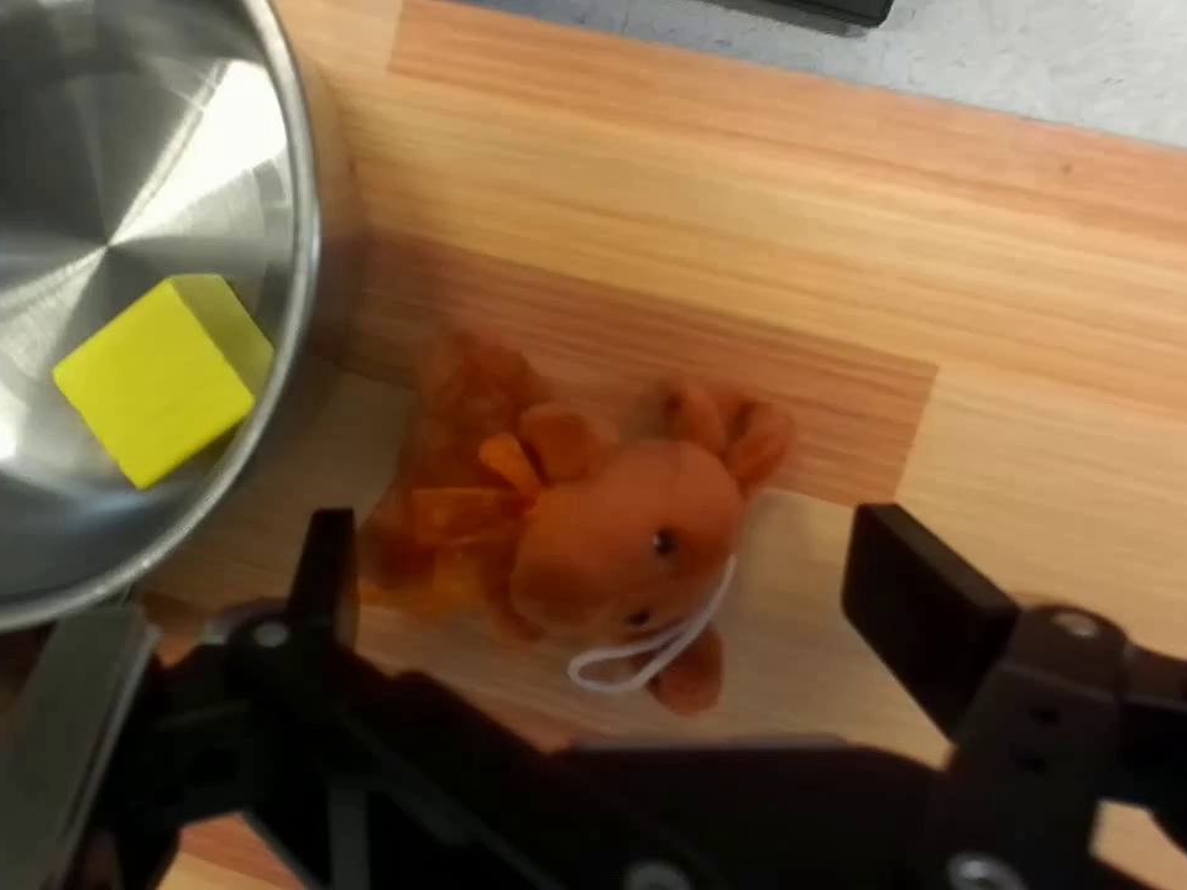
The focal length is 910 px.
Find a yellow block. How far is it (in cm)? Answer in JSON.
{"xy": [166, 378], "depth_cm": 18.0}
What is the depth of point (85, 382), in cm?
18.2
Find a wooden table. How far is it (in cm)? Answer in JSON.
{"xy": [658, 209], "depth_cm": 18.9}
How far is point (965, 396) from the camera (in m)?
0.183
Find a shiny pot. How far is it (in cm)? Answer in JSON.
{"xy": [4, 209], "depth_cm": 20.6}
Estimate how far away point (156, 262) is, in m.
0.207
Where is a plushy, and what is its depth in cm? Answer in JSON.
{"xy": [627, 532], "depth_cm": 17.1}
